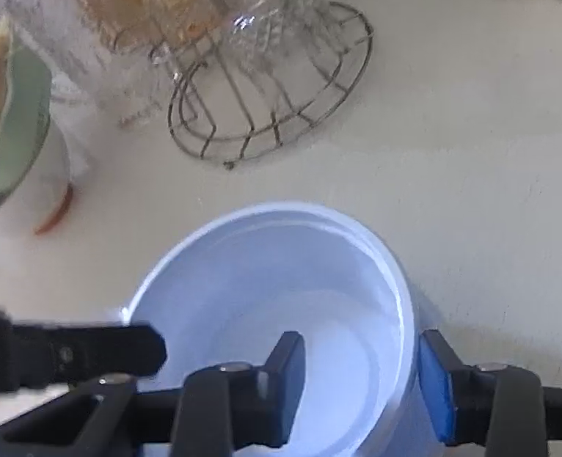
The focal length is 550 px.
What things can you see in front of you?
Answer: A light blue container, a wire rack, clear glassware, a green-and-white item, and black gripper fingers.
Can you tell how far the counter seen at (x=532, y=144) is from the camera in m?
Answer: 0.270 meters
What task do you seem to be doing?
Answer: Gripping a light blue container by its rim.
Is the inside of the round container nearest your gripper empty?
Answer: Yes, nothing is inside it.
